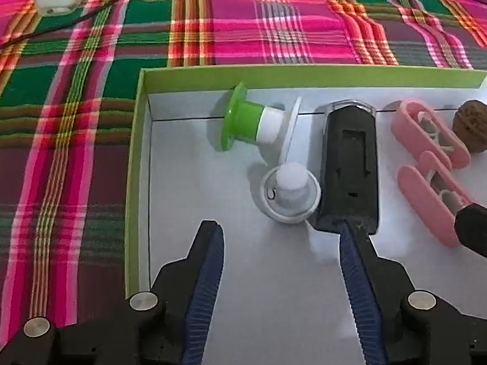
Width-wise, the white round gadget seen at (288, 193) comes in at 25 mm.
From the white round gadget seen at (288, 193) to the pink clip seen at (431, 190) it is 69 mm.
